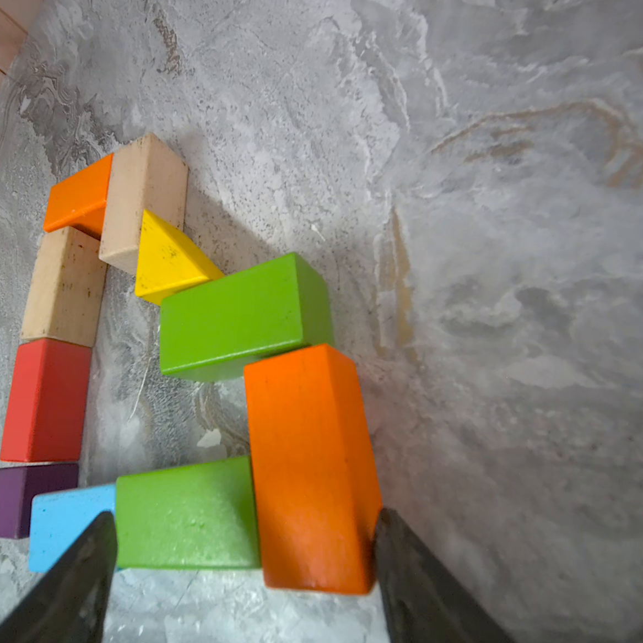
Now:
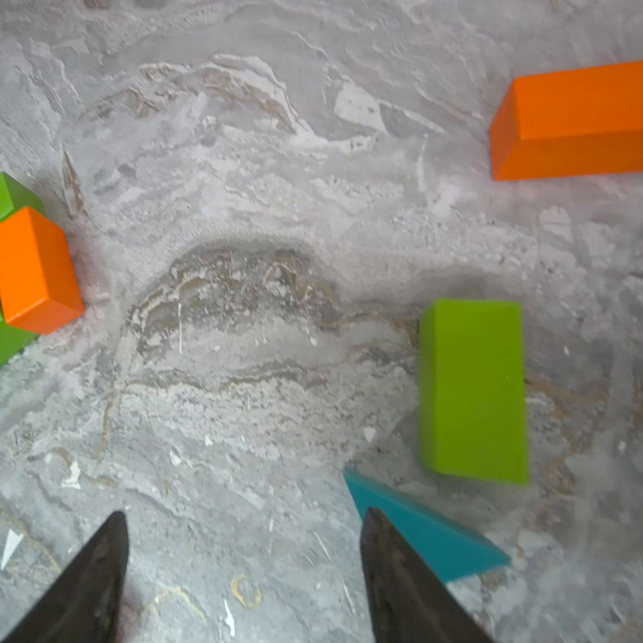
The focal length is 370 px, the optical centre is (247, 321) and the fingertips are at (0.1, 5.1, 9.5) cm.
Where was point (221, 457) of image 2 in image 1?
out of view
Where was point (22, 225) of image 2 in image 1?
[312, 385]
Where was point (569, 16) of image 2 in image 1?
out of view
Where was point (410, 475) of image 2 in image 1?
out of view
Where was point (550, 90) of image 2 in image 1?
out of view
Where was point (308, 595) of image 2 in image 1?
out of view
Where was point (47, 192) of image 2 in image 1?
[341, 278]
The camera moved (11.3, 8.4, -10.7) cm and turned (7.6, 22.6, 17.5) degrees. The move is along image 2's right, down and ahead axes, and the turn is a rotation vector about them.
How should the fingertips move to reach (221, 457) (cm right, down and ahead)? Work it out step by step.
Same point in image 1: out of view, so can't triangulate
Depth: about 18.1 cm
Right of the camera: about -1.3 cm
Down from the camera: about 6.2 cm
Offset = (right, down, depth) - fingertips = (-1.3, 6.2, 18.1) - (0.1, 5.1, 9.5) = (-1.4, 1.1, 8.6) cm
Between the fingers? no
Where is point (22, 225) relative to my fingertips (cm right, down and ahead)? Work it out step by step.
Same point in image 1: (312, 385)
Lens distortion: small
Without the rotation = (312, 385) rotated by (-7.6, -22.6, -17.5) degrees = (191, 436)
Shift in y = 436 - 225 = 211 px
Pixels from centre = 436 - 321 = 115 px
Depth = (focal length * move down - pixels from centre * move ahead) / shift = (370 * 8.4 - 115 * (-10.7)) / 211 = (3108 - (-1230.5)) / 211 = 4338.5 / 211 = 20.6 cm
Right of the camera: about -12.5 cm
Down from the camera: about -5.0 cm
Offset = (right, down, depth) - fingertips = (-12.5, -5.0, 20.6) - (0.1, 5.1, 9.5) = (-12.6, -10.1, 11.1) cm
Between the fingers? no
